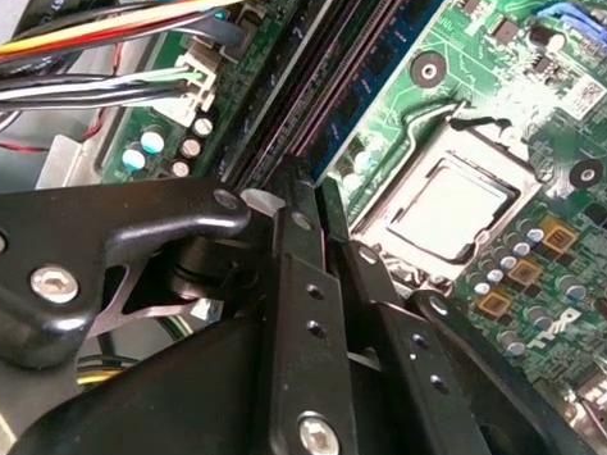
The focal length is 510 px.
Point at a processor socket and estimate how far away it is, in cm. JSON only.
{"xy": [461, 192], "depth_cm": 18.4}
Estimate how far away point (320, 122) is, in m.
0.17
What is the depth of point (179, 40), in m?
0.16
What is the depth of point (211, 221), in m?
0.11
